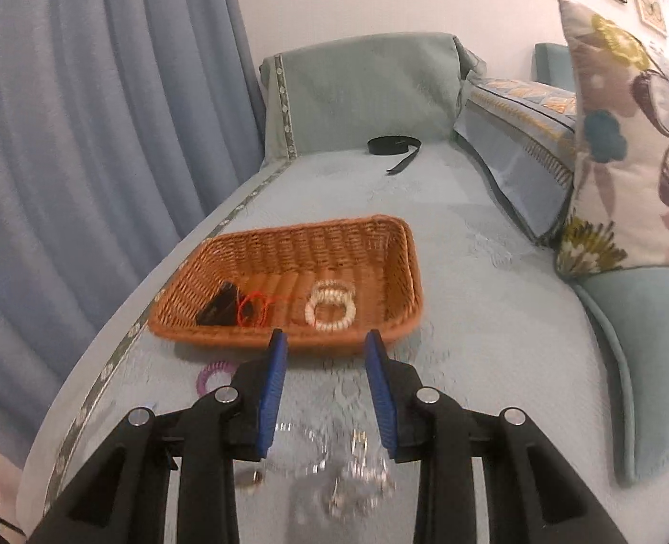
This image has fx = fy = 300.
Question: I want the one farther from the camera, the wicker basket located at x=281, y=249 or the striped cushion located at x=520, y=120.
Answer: striped cushion

